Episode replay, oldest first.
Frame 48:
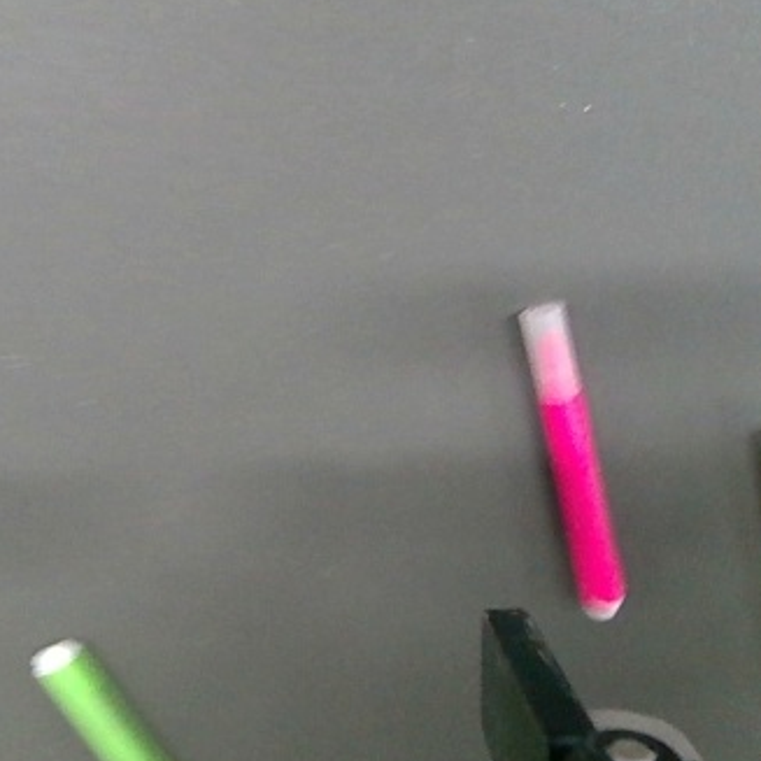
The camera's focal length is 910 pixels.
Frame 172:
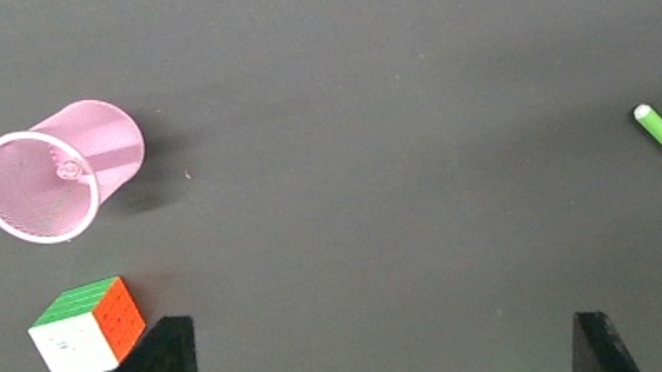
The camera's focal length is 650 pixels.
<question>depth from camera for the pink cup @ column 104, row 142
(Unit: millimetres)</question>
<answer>509 mm</answer>
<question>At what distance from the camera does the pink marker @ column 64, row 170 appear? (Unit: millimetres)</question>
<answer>459 mm</answer>
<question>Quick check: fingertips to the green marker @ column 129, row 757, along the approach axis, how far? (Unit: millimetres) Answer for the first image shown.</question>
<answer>205 mm</answer>
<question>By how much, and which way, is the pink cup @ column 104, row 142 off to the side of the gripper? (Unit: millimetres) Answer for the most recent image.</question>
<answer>left: 246 mm</answer>
